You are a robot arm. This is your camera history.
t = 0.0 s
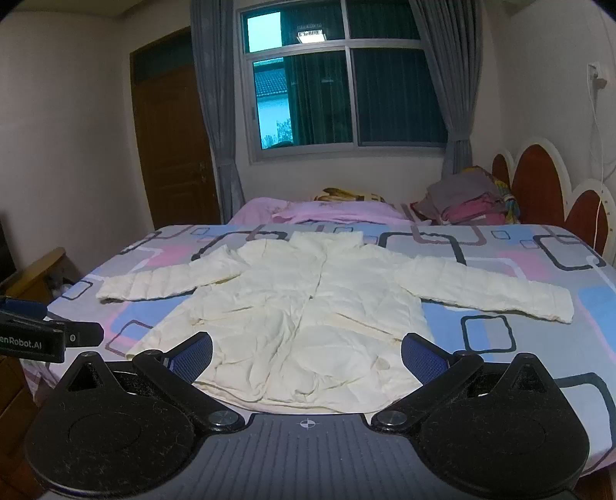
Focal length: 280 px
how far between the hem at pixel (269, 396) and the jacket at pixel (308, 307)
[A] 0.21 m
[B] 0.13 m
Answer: [A] 0.21 m
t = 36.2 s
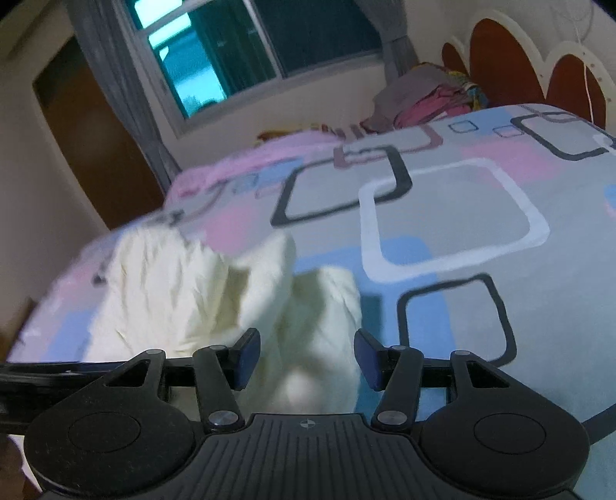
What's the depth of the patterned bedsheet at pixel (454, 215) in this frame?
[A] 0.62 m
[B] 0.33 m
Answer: [B] 0.33 m
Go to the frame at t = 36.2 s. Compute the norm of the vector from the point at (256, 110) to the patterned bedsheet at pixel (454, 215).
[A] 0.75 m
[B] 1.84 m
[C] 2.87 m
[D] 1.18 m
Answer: [B] 1.84 m
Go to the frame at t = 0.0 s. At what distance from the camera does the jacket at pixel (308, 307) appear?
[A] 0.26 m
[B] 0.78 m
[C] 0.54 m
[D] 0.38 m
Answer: [C] 0.54 m
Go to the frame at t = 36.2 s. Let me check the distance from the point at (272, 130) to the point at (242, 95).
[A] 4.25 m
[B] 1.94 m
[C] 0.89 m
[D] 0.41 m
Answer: [D] 0.41 m
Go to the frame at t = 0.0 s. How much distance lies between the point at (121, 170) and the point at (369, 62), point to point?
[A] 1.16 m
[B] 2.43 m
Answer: [B] 2.43 m
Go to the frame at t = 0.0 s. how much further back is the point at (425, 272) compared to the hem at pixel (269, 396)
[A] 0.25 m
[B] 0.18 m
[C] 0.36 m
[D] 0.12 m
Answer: [A] 0.25 m
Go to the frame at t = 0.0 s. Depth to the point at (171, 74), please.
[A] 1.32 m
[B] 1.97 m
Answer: [B] 1.97 m
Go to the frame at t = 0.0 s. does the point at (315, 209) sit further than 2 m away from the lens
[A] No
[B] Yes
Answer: [A] No
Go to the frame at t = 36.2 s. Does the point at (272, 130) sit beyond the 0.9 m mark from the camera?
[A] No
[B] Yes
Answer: [B] Yes
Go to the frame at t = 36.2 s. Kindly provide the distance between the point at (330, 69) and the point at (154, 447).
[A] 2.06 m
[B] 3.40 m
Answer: [A] 2.06 m
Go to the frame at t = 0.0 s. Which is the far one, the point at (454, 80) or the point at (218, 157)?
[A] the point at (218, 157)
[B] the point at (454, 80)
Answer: [A] the point at (218, 157)
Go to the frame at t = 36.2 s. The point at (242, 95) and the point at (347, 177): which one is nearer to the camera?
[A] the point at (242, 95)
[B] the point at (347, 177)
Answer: [B] the point at (347, 177)
